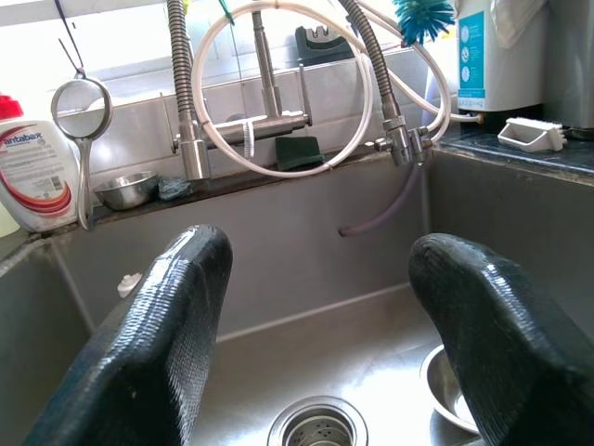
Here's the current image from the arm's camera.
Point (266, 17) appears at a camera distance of 47 centimeters.
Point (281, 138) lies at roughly 54 centimeters from the camera.
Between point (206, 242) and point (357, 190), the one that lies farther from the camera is point (357, 190).
